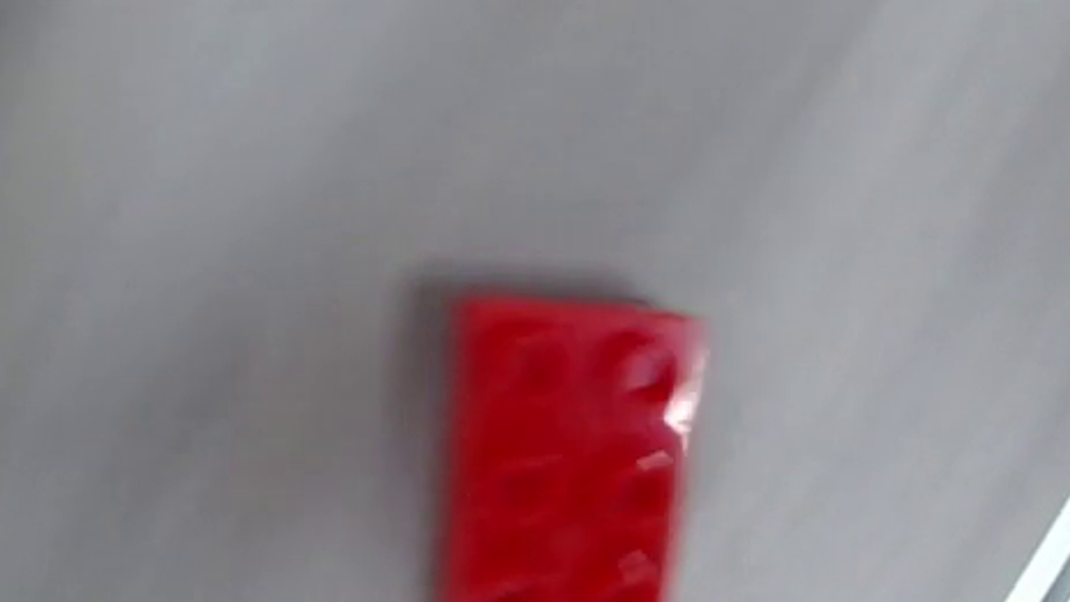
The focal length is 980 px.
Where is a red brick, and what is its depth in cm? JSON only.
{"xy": [563, 522], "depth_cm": 12.6}
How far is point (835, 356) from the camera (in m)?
0.153
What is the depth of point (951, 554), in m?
0.165
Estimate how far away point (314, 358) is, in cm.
13.6
